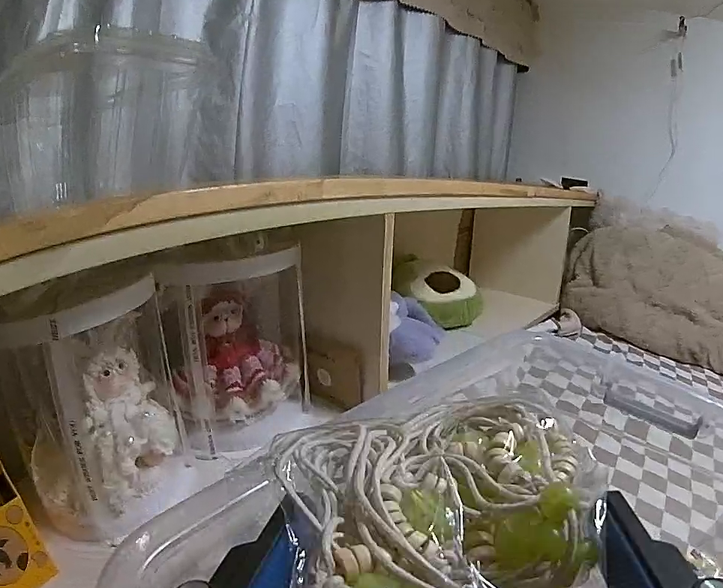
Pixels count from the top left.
Q1. distance from the spot at pixel column 472, row 303 to the spot at pixel column 271, row 399 in cm? Just the number.
A1. 45.4

Q2. From the camera, how far is the spot at pixel column 234, row 451 in cm? Just the number.
A2. 47.4

Q3. Estimate how far from the lens the spot at pixel column 341, row 305 is. Give it in cm. Just the number.
A3. 52.7

Q4. Order the spot at pixel column 712, row 118 and the spot at pixel column 200, row 166 by distance to the camera: which is closest?
A4. spot at pixel column 200, row 166

Q5. In this picture, how far from the camera is the spot at pixel column 472, row 303 in cm? Just the number.
A5. 83.1

